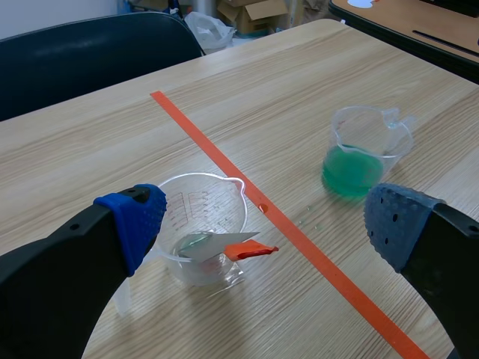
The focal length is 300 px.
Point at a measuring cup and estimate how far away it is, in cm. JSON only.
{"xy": [370, 137], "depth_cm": 39.3}
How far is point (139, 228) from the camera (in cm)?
10.5
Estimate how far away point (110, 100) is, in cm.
49.9
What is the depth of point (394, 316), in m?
0.291
